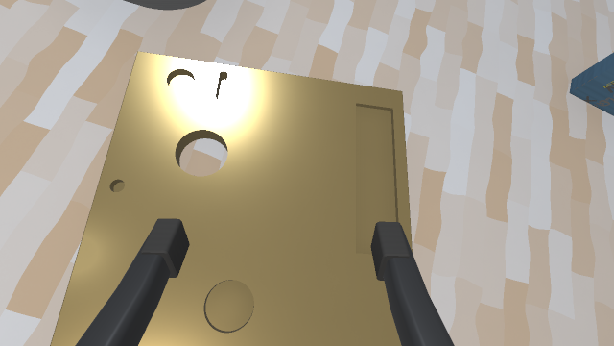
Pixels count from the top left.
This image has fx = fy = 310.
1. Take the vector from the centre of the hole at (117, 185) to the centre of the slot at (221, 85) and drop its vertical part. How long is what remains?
approximately 3 inches
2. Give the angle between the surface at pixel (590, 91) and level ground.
approximately 90°
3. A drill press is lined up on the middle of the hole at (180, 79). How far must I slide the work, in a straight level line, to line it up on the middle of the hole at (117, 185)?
approximately 3 inches
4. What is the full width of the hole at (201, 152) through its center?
approximately 1 inch
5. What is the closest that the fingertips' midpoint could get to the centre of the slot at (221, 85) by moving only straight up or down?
approximately 4 inches
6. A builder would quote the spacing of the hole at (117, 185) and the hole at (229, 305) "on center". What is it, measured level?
approximately 3 inches
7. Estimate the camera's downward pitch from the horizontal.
approximately 68°
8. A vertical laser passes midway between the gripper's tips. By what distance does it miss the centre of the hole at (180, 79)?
approximately 4 inches
